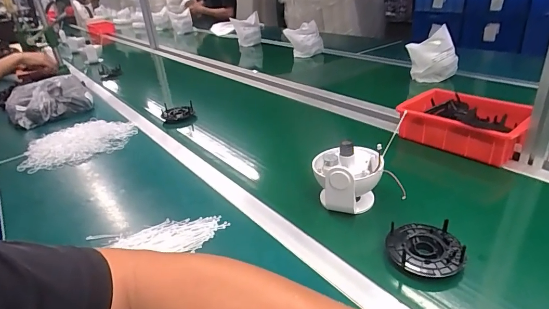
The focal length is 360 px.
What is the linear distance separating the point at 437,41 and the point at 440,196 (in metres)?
0.616

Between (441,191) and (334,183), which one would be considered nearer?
(334,183)

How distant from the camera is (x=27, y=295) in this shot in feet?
0.739

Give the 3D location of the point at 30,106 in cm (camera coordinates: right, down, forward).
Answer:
(-77.5, -15.1, 113.4)

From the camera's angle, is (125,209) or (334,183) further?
(125,209)

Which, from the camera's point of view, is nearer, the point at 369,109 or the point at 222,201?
the point at 222,201

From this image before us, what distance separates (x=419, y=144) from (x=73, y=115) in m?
1.038

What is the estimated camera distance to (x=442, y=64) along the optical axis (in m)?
1.174

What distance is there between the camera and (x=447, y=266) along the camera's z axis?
0.474 meters

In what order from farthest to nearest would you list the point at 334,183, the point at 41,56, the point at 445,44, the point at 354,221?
1. the point at 41,56
2. the point at 445,44
3. the point at 354,221
4. the point at 334,183

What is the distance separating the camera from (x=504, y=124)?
744 mm

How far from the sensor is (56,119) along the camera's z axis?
1117mm

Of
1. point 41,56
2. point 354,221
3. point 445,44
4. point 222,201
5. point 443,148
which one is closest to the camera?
point 222,201

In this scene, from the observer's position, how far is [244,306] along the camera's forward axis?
0.279 metres

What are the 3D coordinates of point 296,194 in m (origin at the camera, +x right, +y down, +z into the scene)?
(0.072, 0.134, 1.182)

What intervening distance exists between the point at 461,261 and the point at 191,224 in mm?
413

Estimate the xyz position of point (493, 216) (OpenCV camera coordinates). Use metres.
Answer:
(0.471, 0.134, 0.768)

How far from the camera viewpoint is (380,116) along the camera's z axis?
0.990m

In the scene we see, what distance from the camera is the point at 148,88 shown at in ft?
7.009

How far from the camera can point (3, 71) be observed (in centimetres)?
159.7

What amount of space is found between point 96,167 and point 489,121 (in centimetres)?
88.5

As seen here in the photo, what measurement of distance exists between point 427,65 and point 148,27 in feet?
5.889

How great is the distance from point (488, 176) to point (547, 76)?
0.212 metres
